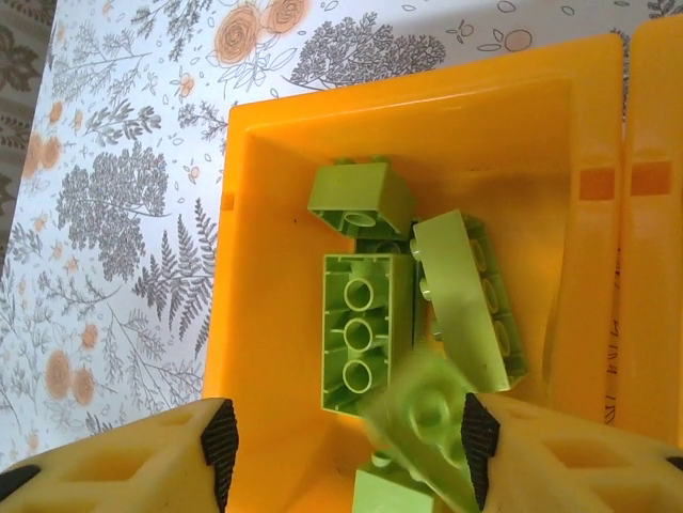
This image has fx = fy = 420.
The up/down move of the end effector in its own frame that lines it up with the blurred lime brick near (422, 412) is 30 mm down.
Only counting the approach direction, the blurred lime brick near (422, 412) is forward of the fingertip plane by 30 mm.
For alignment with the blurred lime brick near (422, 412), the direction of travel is right.
